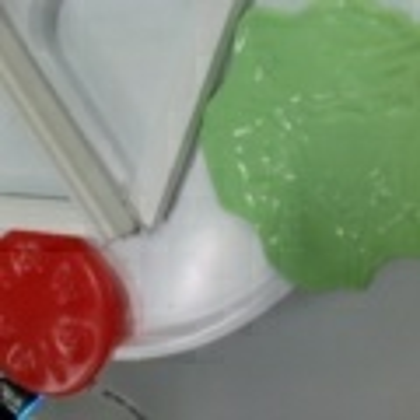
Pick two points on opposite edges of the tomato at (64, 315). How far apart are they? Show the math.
Real size ≈ 5.9 cm
Opposite edges: (64, 236), (64, 393)
Size in pixels = 393 − 236 = 157 px
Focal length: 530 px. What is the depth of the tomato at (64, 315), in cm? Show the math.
Distance = focal length × real size / size in pixels = 530 × 5.9 / 157 = 19.9 cm
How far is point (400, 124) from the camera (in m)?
0.115
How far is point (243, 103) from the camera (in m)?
0.139
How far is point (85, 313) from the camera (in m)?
0.190
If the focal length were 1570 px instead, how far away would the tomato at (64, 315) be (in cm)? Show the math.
Distance = focal length × real size / size in pixels = 1570 × 5.9 / 157 = 59.0 cm
